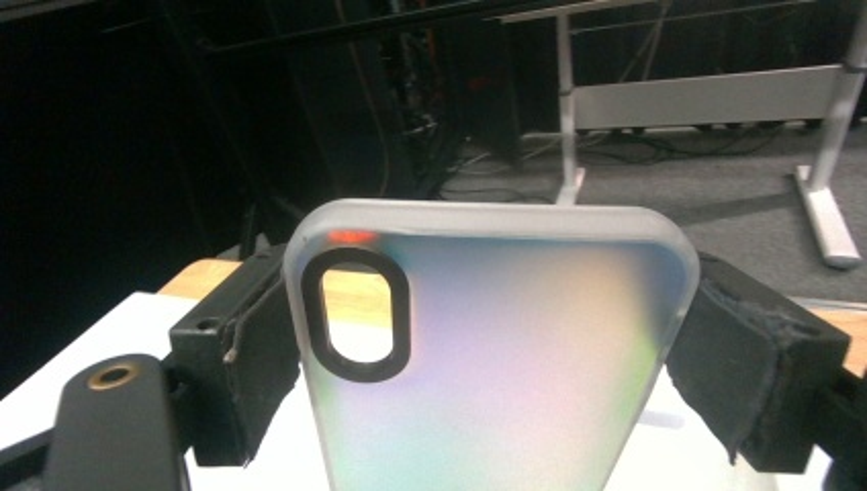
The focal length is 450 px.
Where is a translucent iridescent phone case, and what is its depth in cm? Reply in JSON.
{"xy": [542, 291], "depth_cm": 7.0}
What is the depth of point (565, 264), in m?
0.068
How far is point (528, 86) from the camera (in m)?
1.690
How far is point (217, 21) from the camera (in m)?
1.249
